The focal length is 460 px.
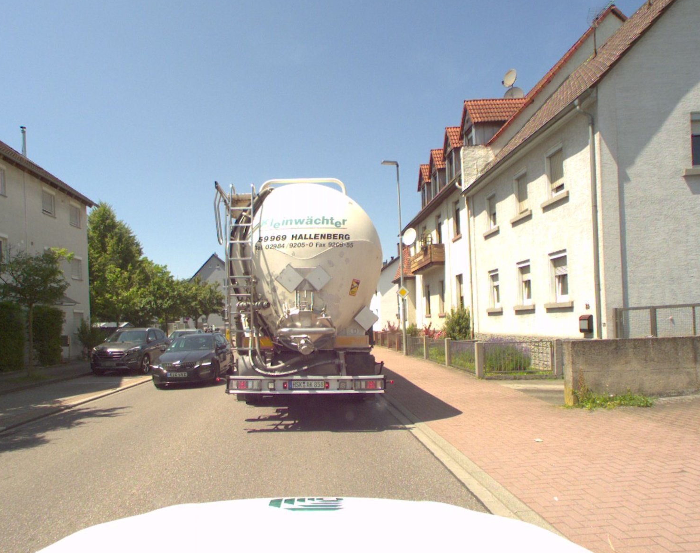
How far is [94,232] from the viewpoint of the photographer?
4123 cm

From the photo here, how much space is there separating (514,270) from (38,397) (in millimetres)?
14911

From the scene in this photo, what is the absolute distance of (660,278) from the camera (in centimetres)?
1184

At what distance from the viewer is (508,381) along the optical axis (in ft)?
36.9

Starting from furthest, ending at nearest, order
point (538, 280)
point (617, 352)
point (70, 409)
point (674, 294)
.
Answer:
point (538, 280)
point (674, 294)
point (70, 409)
point (617, 352)

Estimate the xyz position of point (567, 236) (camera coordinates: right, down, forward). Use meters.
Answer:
(5.79, -1.00, 13.37)

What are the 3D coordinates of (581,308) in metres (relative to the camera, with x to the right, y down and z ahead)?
(5.95, 0.87, 12.71)

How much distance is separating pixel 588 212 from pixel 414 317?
18547 millimetres

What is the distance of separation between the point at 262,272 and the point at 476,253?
48.3ft

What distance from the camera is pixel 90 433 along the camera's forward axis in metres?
6.51

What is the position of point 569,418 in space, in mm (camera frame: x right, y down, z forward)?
(3071, 2011, 6709)

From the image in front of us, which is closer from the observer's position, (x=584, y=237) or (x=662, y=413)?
(x=662, y=413)

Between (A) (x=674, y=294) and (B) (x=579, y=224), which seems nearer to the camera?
(A) (x=674, y=294)

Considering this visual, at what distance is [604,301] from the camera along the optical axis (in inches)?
461

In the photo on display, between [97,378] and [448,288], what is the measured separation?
53.8 ft

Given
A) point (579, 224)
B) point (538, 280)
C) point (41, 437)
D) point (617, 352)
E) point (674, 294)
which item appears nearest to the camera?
point (41, 437)

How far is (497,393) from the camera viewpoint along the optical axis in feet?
30.8

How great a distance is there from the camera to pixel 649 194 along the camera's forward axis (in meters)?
12.0

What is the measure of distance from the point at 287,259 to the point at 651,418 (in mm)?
5438

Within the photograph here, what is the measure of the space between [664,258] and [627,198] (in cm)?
163

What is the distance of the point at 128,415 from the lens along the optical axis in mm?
7902

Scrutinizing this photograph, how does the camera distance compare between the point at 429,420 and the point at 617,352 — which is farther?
the point at 617,352

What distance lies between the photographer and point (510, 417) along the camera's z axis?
7017 millimetres
